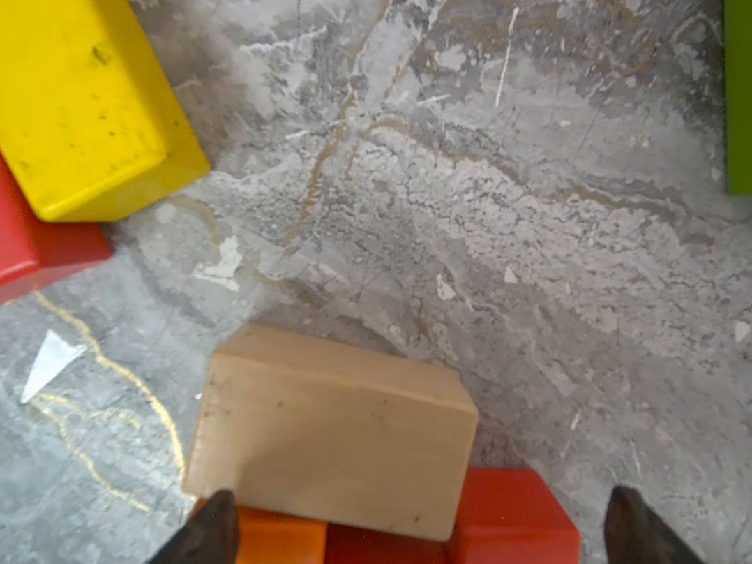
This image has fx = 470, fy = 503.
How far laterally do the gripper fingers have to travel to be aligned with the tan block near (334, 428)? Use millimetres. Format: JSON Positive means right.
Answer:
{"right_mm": -21}
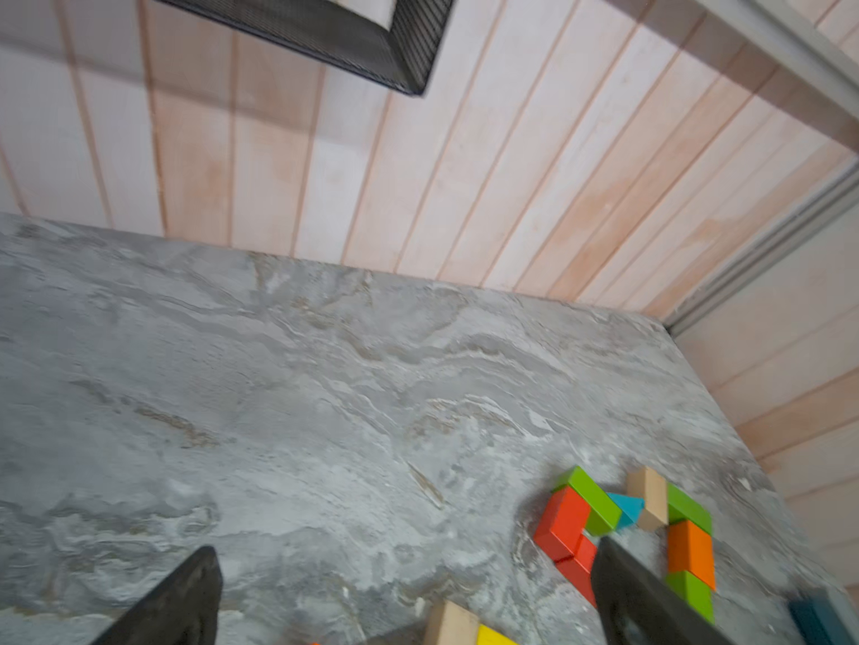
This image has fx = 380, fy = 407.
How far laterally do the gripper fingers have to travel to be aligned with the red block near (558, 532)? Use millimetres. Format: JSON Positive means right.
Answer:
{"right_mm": 143}
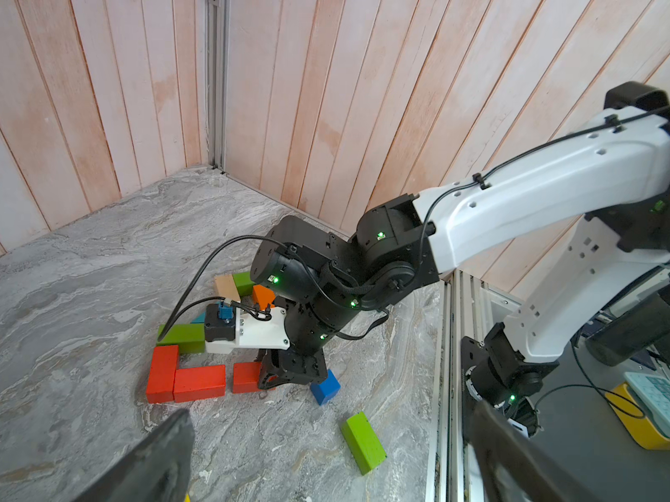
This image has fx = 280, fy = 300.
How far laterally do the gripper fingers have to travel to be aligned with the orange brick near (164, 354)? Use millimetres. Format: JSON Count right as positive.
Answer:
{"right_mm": -220}
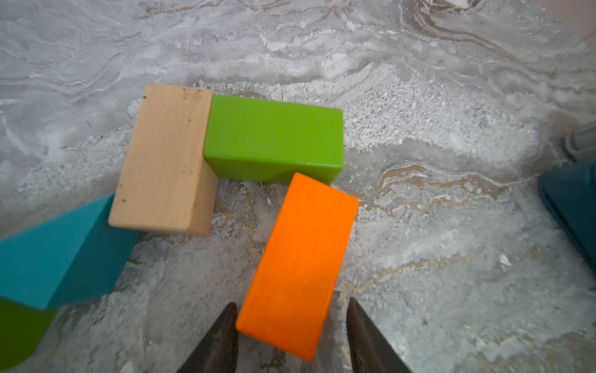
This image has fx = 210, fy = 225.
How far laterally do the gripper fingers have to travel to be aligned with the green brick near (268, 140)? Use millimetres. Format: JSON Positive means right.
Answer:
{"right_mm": -11}
